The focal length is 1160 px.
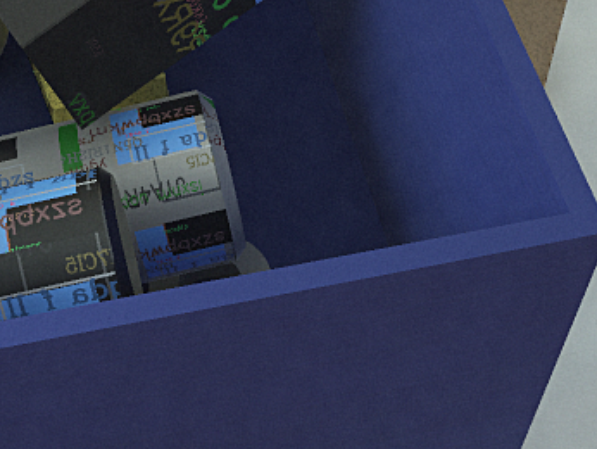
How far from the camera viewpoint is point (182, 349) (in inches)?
13.86

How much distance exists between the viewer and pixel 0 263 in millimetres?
443

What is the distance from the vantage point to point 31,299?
445mm

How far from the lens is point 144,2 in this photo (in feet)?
1.610

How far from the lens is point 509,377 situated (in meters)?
0.421

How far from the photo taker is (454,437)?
0.454 metres
